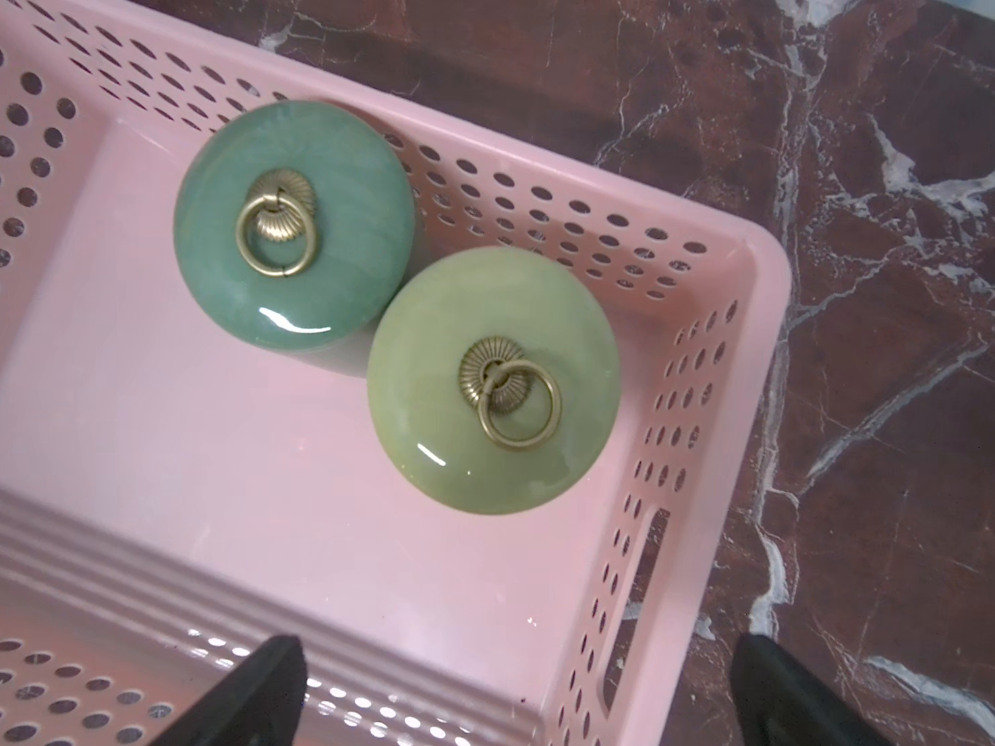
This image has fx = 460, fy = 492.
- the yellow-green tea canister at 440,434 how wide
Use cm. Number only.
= 7.9
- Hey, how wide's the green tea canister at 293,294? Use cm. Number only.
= 7.9
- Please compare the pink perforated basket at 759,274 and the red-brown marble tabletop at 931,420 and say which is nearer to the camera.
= pink perforated basket
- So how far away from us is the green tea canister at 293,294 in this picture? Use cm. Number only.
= 14.2
